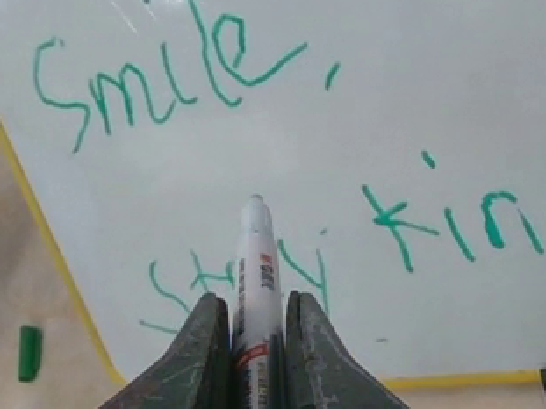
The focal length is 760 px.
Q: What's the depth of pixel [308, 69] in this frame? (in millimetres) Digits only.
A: 318
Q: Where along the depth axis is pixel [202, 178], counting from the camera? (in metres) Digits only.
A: 0.365
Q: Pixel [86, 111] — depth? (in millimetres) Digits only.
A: 376
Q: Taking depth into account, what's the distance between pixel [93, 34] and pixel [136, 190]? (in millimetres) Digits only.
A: 80
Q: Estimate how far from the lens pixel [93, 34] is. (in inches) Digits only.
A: 14.0
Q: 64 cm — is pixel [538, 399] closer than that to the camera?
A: Yes
